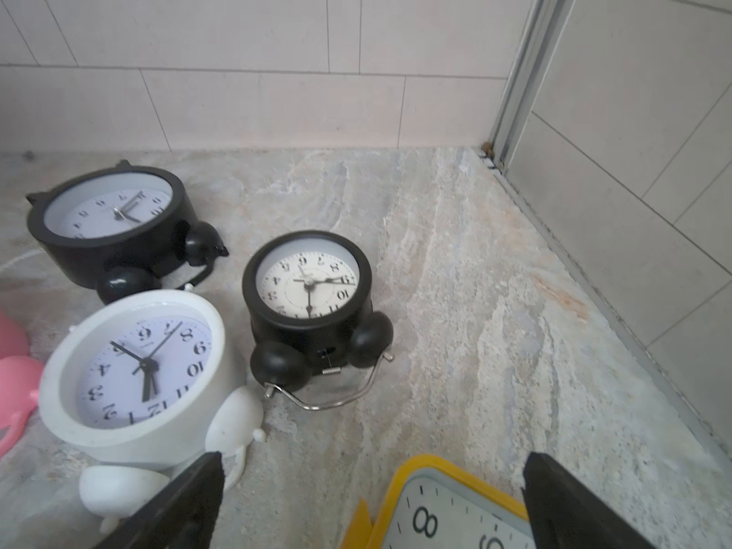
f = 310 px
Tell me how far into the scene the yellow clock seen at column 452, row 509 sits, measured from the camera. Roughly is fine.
150 millimeters.
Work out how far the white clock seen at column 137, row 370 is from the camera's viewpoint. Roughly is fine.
166 millimeters.
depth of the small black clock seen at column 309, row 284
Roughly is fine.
202 millimeters.
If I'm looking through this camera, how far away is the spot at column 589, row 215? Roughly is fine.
297 millimeters.
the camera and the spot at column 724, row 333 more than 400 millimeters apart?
No.
